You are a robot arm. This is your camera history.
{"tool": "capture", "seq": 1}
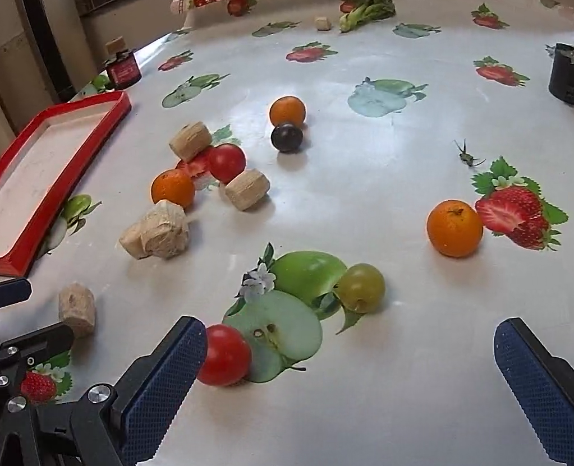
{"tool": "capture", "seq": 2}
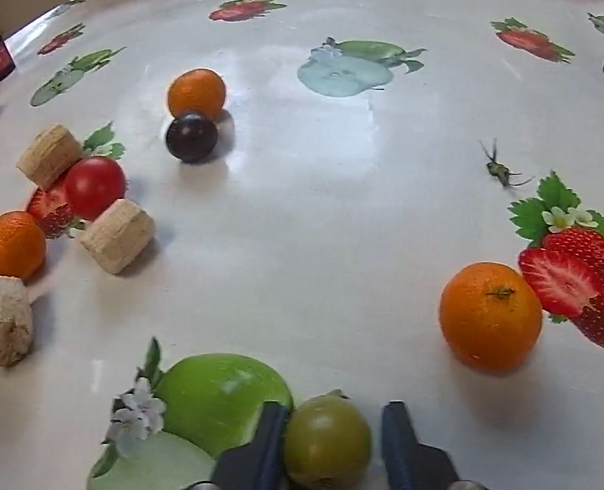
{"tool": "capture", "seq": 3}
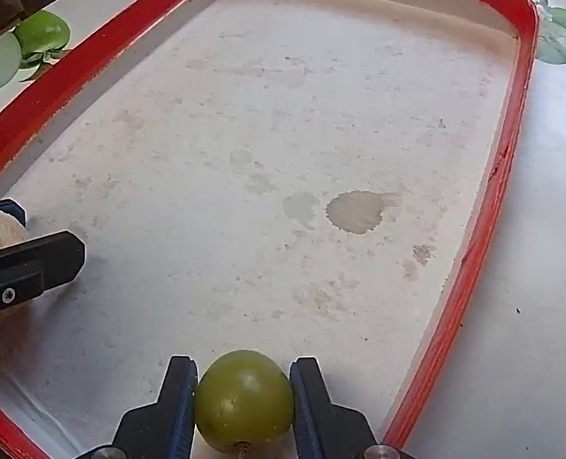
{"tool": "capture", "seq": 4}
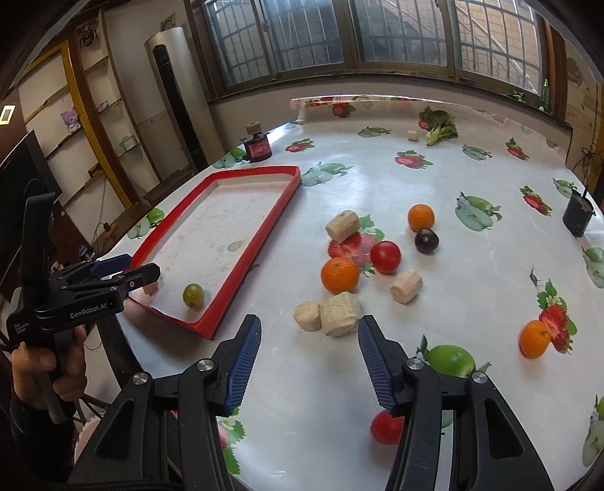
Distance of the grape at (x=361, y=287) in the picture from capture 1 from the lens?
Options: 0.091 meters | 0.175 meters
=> 0.175 meters
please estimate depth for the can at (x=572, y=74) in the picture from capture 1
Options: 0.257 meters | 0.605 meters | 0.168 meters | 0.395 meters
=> 0.257 meters
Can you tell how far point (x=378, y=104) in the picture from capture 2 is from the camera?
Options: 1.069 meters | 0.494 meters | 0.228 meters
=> 0.228 meters
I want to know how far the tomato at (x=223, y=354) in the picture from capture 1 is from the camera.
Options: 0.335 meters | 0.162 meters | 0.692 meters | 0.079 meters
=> 0.162 meters
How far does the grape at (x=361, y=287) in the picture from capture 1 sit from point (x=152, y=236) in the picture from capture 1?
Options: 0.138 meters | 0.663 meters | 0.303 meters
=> 0.138 meters
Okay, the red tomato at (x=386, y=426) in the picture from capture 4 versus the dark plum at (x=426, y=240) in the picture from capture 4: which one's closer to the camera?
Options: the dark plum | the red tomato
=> the red tomato
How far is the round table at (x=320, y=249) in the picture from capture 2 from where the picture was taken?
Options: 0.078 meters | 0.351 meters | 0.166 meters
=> 0.166 meters
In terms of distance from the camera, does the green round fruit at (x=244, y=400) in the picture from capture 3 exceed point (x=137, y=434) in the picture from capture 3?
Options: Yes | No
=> Yes
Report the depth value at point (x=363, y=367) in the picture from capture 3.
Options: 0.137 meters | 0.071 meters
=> 0.137 meters
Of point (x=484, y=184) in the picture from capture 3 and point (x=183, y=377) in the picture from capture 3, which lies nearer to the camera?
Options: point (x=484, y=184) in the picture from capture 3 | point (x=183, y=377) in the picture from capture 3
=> point (x=183, y=377) in the picture from capture 3
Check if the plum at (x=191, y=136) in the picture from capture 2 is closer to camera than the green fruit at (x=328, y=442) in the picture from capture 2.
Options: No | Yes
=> No
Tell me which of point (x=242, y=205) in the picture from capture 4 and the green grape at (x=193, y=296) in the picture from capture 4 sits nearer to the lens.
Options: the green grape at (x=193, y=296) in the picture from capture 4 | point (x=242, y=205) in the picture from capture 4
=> the green grape at (x=193, y=296) in the picture from capture 4
